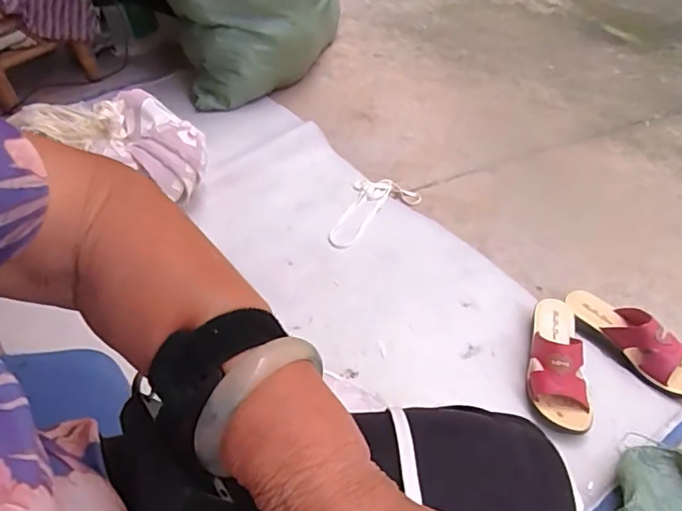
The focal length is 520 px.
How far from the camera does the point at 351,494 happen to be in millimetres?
187

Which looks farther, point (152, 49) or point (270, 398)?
point (152, 49)

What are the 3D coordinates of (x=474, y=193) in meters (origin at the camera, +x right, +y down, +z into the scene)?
(0.303, -0.140, 1.170)

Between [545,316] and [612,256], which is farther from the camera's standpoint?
[612,256]

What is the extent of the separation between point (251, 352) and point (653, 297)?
0.944 m

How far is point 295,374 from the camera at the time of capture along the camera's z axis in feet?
0.717

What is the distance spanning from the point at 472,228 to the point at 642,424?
1.542 ft

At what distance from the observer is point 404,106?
140.4cm

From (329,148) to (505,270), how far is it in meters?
0.526

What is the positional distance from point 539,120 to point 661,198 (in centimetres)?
39.0

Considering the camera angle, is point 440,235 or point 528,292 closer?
point 528,292

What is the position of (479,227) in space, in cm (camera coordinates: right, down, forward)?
(28.9, -5.8, 107.9)

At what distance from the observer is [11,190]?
0.217 meters

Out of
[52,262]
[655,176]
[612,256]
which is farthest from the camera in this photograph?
[655,176]

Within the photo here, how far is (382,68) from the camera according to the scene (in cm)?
163.8

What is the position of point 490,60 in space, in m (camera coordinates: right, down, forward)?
(0.454, -0.594, 1.564)

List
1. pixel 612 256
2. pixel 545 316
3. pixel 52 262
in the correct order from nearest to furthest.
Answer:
pixel 52 262 < pixel 545 316 < pixel 612 256

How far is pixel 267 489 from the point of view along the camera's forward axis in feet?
0.634

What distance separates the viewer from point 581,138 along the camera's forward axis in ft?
4.382

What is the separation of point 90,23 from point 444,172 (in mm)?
1091

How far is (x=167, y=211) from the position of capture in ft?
0.906

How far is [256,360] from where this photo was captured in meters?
0.219

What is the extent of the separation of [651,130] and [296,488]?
4.741 ft
